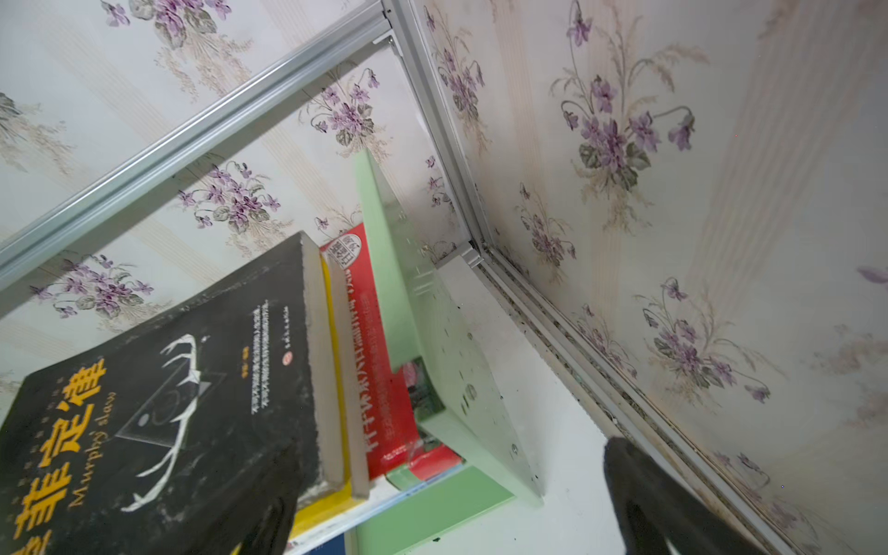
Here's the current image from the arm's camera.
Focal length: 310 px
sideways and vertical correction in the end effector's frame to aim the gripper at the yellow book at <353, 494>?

4.0 centimetres to the left, then 4.6 centimetres down

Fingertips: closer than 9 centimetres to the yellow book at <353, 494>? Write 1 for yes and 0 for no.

1

